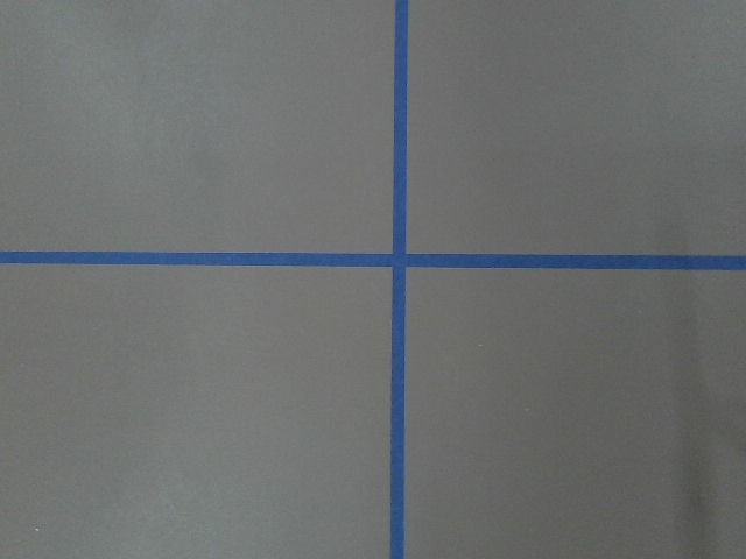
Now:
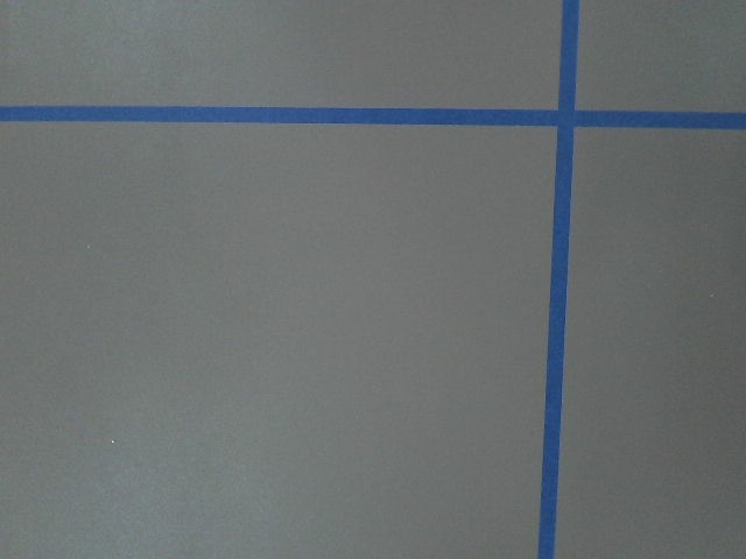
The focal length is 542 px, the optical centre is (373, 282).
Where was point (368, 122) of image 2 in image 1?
[244, 262]
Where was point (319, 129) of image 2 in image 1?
[205, 268]
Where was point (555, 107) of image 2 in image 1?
[391, 252]
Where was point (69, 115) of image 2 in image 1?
[13, 257]
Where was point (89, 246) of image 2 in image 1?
[23, 363]
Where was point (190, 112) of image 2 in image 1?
[105, 254]
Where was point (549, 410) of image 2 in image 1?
[393, 508]
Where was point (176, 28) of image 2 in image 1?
[97, 188]
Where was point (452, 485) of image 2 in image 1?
out of view
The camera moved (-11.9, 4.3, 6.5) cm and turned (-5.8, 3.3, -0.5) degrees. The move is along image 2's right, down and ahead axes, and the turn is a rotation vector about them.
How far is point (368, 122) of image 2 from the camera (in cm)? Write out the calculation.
Same point in image 1: (244, 262)
Lens distortion: small
Corrected for the turn = (244, 262) rotated by (5.8, -3.3, 0.5) degrees = (210, 205)
Shift in x = 210 − 368 = -158 px
Pixels from centre = 210 − 373 = -163 px
Depth = (focal length × move right − pixels from centre × move ahead) ÷ shift = (542 × (-11.9) − (-163) × 6.5) ÷ (-158) = (-6449.8 − (-1059.5)) ÷ (-158) = -5390.3 ÷ (-158) = 34.1 cm
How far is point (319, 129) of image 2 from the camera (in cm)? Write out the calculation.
Same point in image 1: (205, 268)
Lens distortion: small
Corrected for the turn = (205, 268) rotated by (5.8, -3.3, 0.5) degrees = (169, 210)
Shift in x = 169 − 319 = -150 px
Pixels from centre = 169 − 373 = -204 px
Depth = (focal length × move right − pixels from centre × move ahead) ÷ shift = (542 × (-11.9) − (-204) × 6.5) ÷ (-150) = (-6449.8 − (-1326)) ÷ (-150) = -5123.8 ÷ (-150) = 34.2 cm
